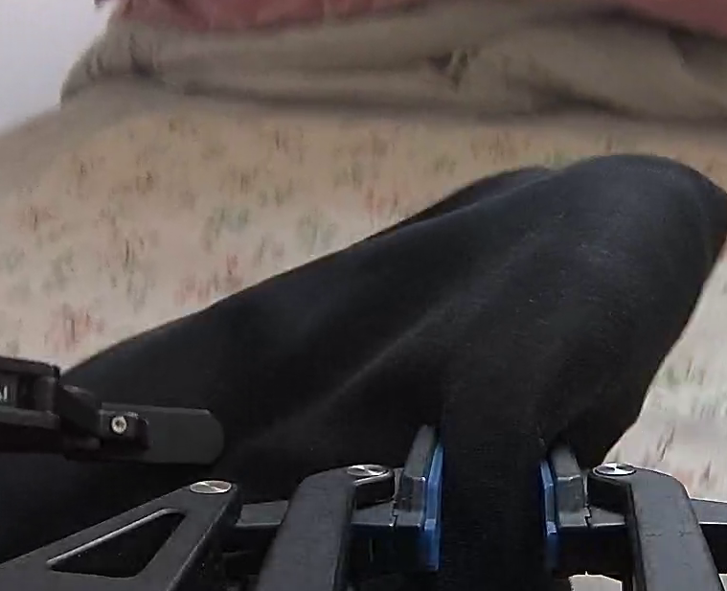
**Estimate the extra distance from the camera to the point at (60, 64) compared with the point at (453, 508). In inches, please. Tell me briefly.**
About 50.8 in.

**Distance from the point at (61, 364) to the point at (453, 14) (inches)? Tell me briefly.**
Looks like 17.1 in.

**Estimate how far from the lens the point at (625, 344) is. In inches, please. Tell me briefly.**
Looks like 5.3 in.

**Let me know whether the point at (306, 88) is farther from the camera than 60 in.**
No

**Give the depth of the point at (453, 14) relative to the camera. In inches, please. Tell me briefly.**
Roughly 23.7 in from the viewpoint.

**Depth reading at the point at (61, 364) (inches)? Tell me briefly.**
About 16.4 in.

